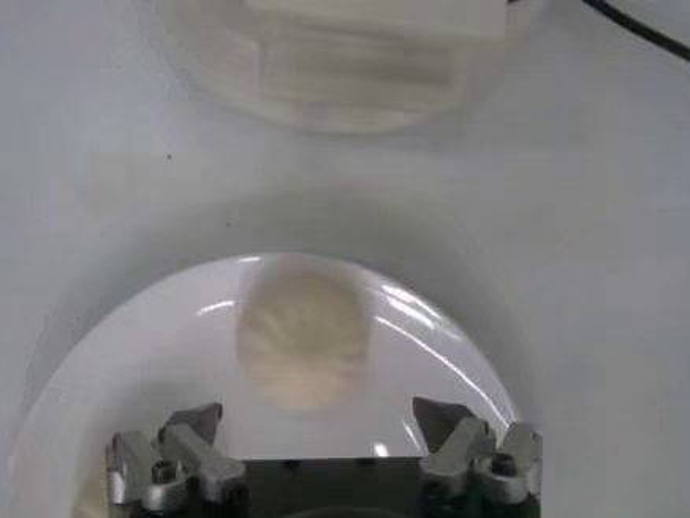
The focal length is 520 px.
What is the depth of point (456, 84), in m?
0.366
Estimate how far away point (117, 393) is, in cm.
31.7
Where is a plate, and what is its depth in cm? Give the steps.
Position in the image: (152, 365)
Endpoints: (10, 468), (447, 317)
Span in pixels = sqrt((447 - 10)^2 + (468 - 317)^2) = 462 px
True span: about 27.2 cm
Depth = focal length * true span / span in pixels = 520 * 27.2 / 462 = 30.6 cm
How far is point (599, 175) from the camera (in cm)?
36.7
